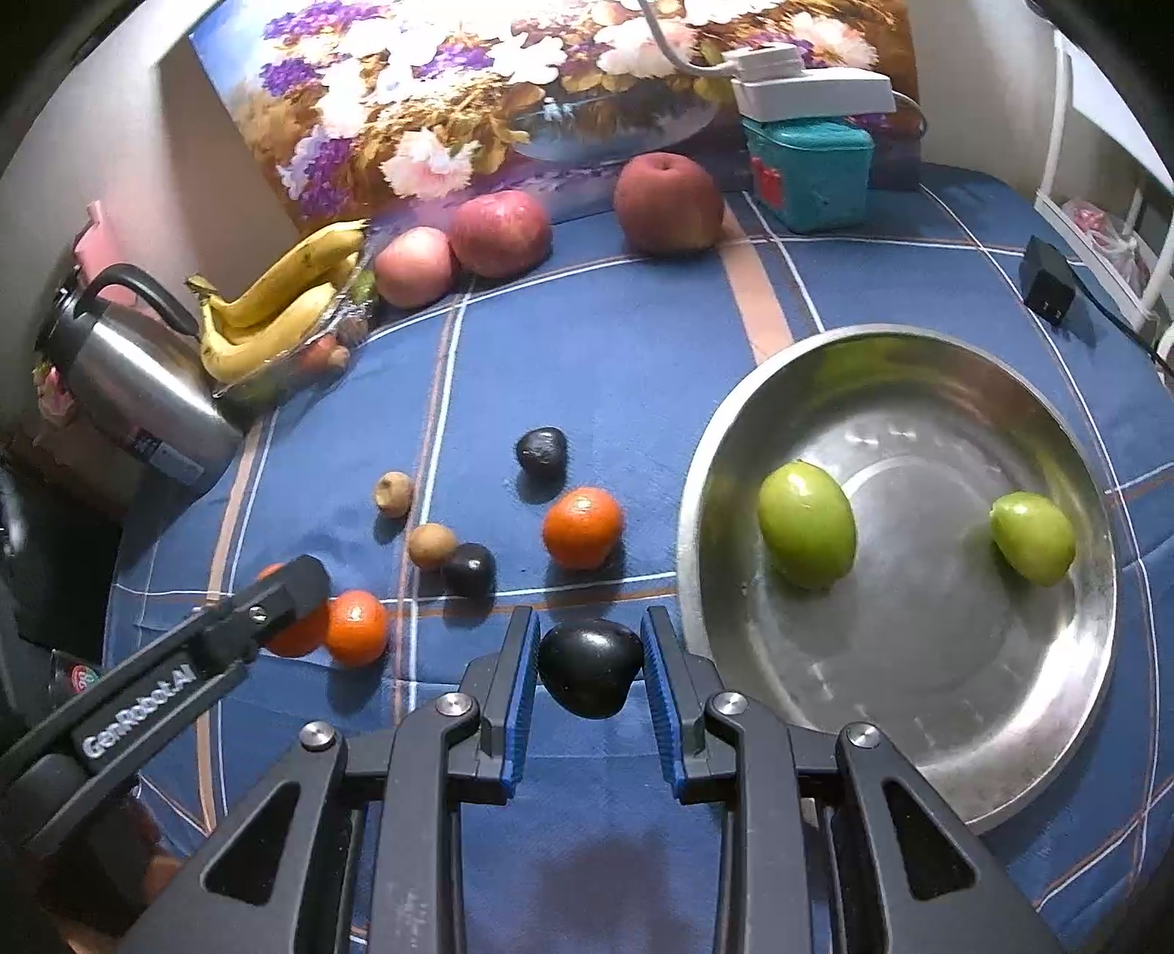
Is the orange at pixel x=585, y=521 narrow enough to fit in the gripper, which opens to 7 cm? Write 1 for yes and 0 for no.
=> 1
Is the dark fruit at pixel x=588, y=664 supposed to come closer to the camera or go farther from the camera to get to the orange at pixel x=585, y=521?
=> farther
